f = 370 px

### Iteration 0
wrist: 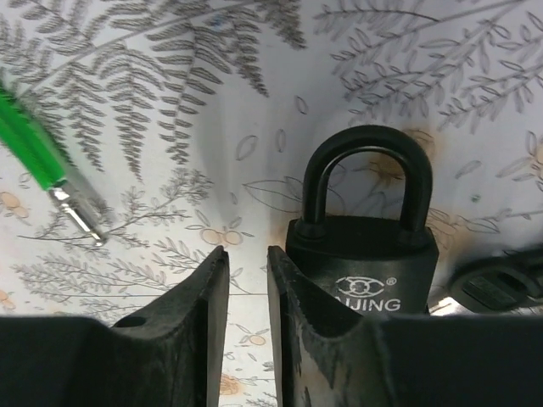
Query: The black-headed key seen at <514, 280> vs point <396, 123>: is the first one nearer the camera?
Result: no
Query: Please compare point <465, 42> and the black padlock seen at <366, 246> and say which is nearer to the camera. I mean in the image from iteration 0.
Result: point <465, 42>
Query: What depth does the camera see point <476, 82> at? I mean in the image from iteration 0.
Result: approx. 11.3 centimeters

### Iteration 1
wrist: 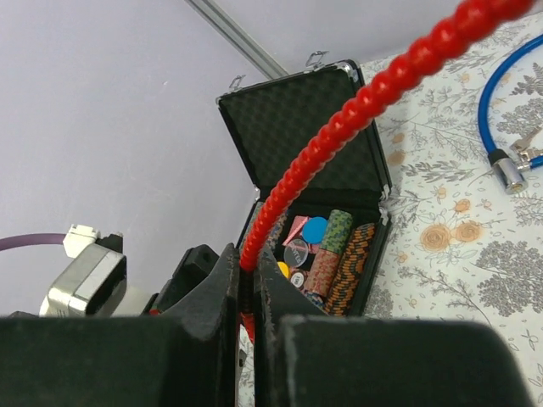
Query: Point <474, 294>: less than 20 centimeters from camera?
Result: no
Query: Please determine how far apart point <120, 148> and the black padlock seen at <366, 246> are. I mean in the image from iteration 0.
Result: approx. 10.3 centimeters
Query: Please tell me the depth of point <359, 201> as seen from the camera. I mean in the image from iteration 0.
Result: approx. 14.3 centimeters
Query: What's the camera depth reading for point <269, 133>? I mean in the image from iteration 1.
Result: approx. 64.3 centimeters
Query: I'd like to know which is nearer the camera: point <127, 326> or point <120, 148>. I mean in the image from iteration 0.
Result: point <127, 326>
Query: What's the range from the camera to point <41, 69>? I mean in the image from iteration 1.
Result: approx. 58.2 centimeters
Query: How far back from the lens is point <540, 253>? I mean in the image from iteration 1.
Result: approx. 42.7 centimeters
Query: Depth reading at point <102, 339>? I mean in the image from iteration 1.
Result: approx. 3.2 centimeters
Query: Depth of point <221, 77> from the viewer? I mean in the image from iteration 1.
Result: approx. 82.1 centimeters
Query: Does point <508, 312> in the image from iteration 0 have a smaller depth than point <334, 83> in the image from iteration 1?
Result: yes
